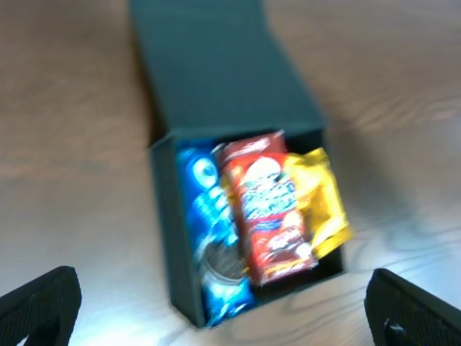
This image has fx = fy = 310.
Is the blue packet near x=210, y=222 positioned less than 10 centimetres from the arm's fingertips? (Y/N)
N
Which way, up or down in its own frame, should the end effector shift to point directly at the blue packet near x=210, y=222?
down
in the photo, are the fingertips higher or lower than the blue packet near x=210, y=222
lower
